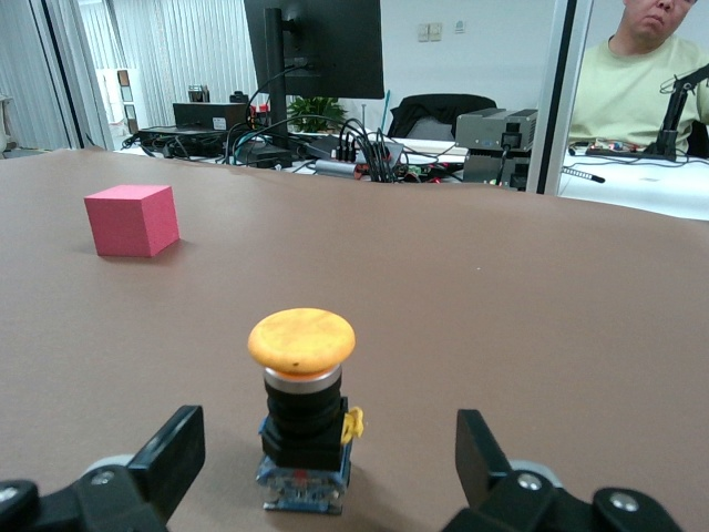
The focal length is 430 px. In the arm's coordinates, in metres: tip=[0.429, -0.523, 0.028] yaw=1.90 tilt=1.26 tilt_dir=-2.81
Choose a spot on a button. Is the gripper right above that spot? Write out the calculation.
Button: pixel (301, 410)
Going straight down, the gripper lands at: (331, 433)
Offset right in the picture ≈ -0.009 m
Offset up in the picture ≈ -0.008 m (as if seen from straight overhead; perspective puts the point's pixel above the landing spot)
Picture right, in the arm's axes = (cos(yaw), sin(yaw)) = (cos(1.90), sin(1.90)) = (-0.323, 0.946)
Picture up, in the arm's axes = (-sin(yaw), cos(yaw)) = (-0.946, -0.323)
Move = offset right · picture right + offset up · picture up = -0.009 · (-0.323, 0.946) + (-0.008) · (-0.946, -0.323) = (0.010, -0.006) m
Goal = tip + move = (0.429, -0.523) + (0.010, -0.006) = (0.439, -0.529) m
Length of the move = √(0.010² + (-0.006)²) = 0.012 m
Lined up (within 0.02 m)? 0.012 < 0.02, so yes
